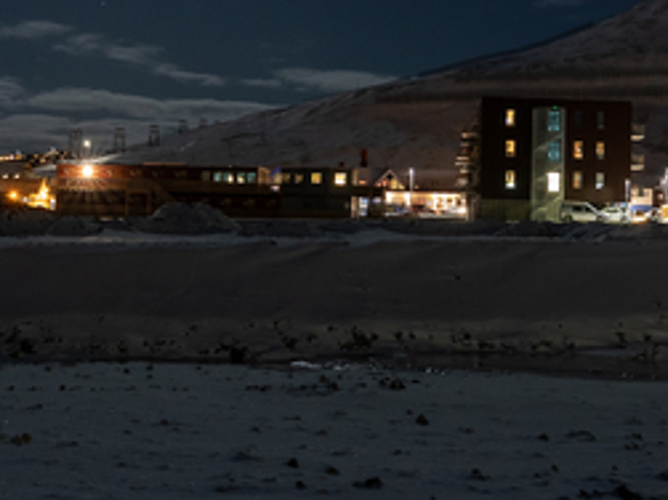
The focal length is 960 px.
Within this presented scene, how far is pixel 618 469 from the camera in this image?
10807 millimetres

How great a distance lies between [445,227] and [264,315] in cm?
3799

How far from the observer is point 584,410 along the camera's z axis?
46.0 ft

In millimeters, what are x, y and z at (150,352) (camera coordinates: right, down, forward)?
(-4148, 2262, 21132)

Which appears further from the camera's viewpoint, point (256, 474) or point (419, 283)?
point (419, 283)

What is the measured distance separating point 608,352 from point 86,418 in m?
13.2

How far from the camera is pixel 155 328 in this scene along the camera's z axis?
23.7 meters

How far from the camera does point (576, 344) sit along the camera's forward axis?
22.9 m

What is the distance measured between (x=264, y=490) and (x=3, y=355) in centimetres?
1272

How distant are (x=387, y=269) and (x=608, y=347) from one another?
8.68 m

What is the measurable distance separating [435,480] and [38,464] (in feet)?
13.3

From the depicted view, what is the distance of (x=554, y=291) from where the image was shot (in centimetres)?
2797

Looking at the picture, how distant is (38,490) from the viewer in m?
8.92

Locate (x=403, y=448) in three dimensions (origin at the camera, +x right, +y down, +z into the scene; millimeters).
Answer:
(728, 2248, 11366)

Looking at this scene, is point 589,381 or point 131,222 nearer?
point 589,381

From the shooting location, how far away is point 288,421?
41.5ft

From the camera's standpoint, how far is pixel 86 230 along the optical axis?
50733 millimetres

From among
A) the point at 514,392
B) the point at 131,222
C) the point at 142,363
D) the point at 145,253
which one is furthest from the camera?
the point at 131,222

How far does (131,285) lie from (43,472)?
18.4 m

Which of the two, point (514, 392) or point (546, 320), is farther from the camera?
point (546, 320)

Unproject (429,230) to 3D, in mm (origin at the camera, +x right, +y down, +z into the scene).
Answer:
(5585, -1314, 59771)

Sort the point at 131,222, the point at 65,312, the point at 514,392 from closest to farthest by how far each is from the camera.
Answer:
1. the point at 514,392
2. the point at 65,312
3. the point at 131,222

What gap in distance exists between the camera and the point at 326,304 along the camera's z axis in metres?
26.3
